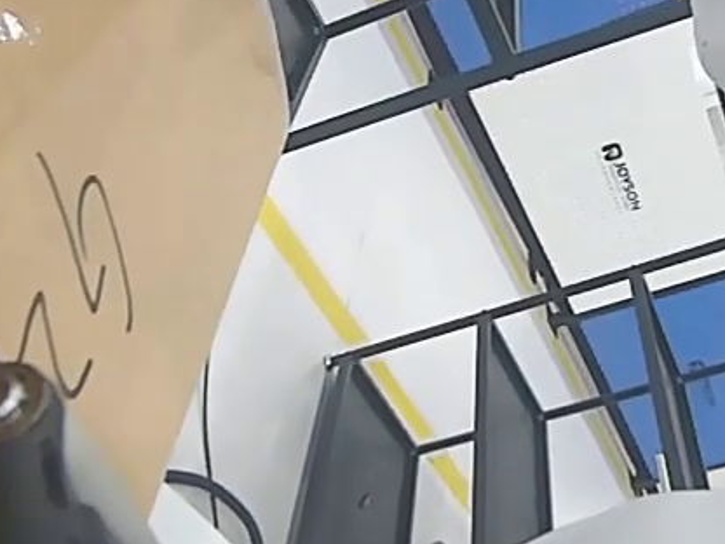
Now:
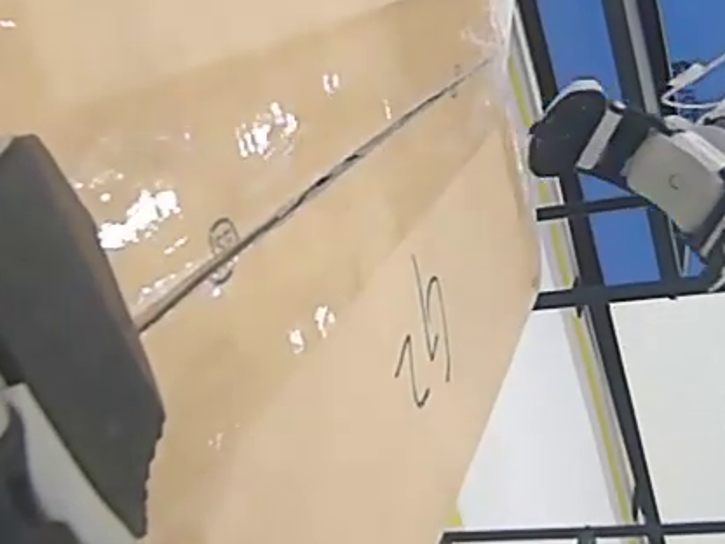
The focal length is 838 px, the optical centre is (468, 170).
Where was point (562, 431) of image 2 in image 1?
[445, 225]
